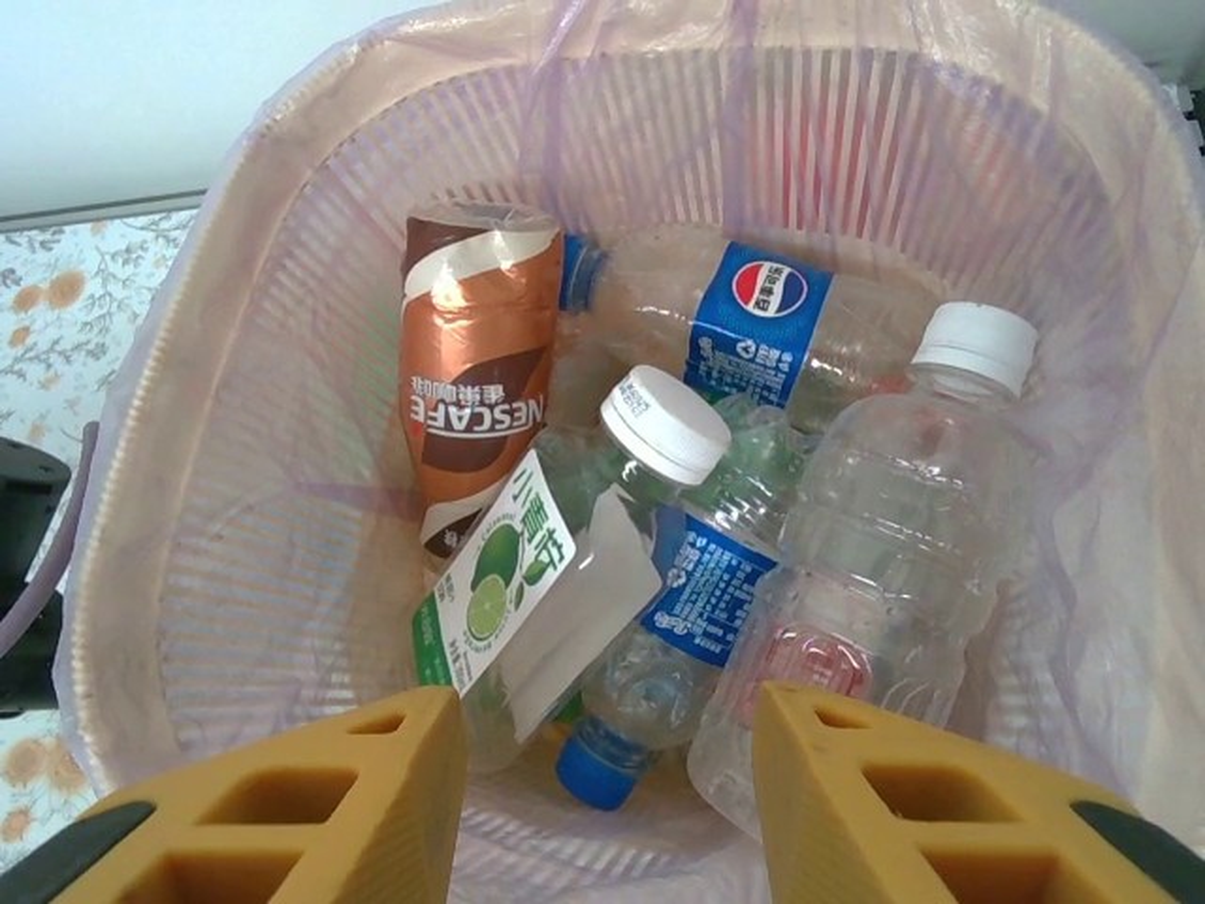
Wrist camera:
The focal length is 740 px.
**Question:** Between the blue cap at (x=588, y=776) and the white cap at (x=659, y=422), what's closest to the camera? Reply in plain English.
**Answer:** The white cap is in front.

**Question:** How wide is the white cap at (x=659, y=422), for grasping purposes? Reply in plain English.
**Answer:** Something like 0.040 m.

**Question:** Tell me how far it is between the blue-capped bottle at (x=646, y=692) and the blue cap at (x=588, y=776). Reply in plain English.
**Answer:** Straight line: 0.041 m.

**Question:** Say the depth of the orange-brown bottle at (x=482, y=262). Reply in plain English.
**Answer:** Close to 0.244 m.

